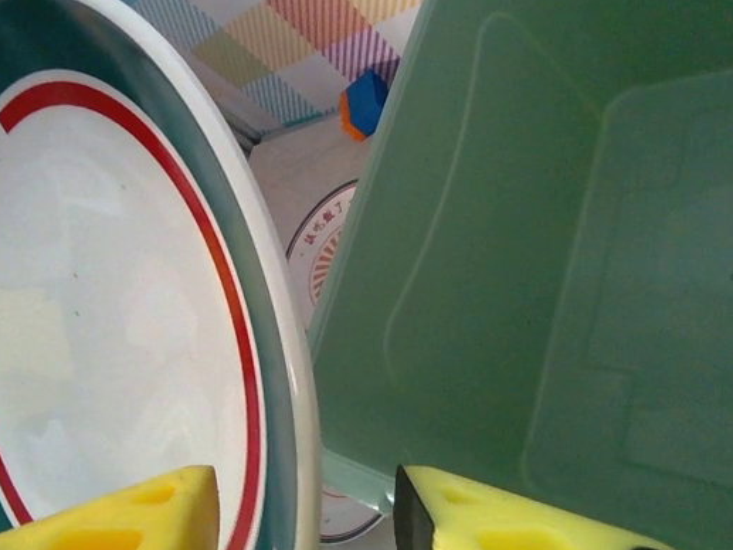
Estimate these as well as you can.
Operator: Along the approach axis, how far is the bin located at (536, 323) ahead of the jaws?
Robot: Looks like 10.2 inches.
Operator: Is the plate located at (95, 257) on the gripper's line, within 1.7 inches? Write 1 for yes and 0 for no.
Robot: 0
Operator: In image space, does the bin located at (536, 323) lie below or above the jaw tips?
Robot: The bin located at (536, 323) appears above the jaw tips in the photo.
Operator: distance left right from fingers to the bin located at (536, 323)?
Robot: Roughly 6.3 inches right.
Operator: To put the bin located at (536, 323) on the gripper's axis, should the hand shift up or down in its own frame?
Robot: The gripper should go down.
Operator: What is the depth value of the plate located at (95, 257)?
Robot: Approximately 6.2 inches.
